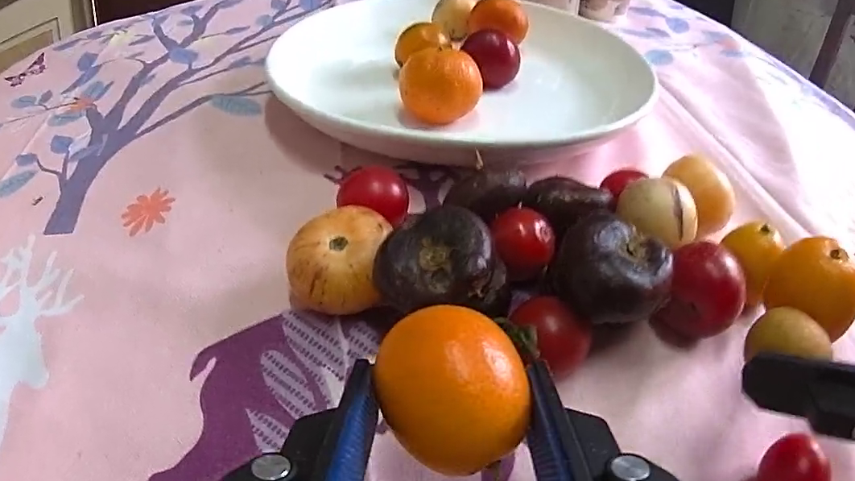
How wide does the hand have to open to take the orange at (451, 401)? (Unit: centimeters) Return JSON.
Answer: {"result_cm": 3.4}
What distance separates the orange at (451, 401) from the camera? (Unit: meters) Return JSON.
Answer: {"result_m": 0.100}
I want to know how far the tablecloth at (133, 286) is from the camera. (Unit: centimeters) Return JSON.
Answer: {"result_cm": 19.2}
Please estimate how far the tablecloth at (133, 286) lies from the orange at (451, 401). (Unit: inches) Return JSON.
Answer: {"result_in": 6.7}
